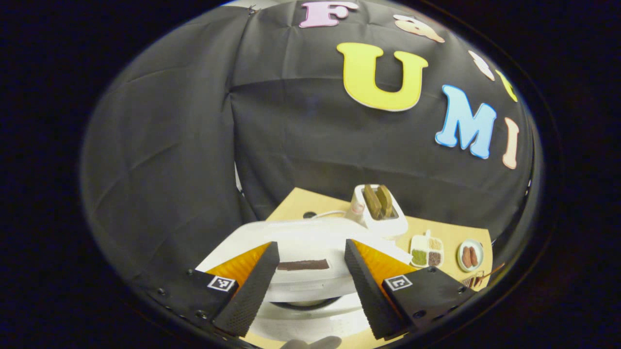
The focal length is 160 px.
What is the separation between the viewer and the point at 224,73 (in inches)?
18.84

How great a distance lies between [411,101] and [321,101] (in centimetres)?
33.7

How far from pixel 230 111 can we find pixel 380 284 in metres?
0.809

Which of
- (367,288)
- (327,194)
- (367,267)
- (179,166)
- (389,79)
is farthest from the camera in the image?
(327,194)

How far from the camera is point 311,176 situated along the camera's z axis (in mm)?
700

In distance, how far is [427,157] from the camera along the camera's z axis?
0.500 metres

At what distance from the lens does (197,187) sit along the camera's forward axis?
57.8 centimetres

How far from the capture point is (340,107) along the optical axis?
19.95 inches

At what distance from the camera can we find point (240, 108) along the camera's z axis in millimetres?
591

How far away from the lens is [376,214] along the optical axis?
1.343 ft

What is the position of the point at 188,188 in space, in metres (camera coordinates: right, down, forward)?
(-0.549, 0.060, 0.538)

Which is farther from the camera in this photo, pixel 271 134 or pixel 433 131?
pixel 271 134

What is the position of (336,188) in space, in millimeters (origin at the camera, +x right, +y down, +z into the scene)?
(116, 62, 702)

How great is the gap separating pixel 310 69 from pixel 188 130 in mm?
557

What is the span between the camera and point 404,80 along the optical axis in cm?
36.9

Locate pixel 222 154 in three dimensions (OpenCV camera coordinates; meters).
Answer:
(-0.432, -0.123, 0.662)

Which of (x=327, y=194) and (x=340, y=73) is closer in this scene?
(x=340, y=73)

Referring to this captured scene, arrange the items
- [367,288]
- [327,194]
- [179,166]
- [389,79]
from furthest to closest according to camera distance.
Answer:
[327,194] > [179,166] > [389,79] > [367,288]

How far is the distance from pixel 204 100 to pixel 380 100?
0.707 metres

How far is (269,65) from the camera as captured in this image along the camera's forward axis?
465 millimetres

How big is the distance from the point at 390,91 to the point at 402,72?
4.35 inches

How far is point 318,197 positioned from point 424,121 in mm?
596

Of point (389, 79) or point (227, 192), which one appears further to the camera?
point (227, 192)
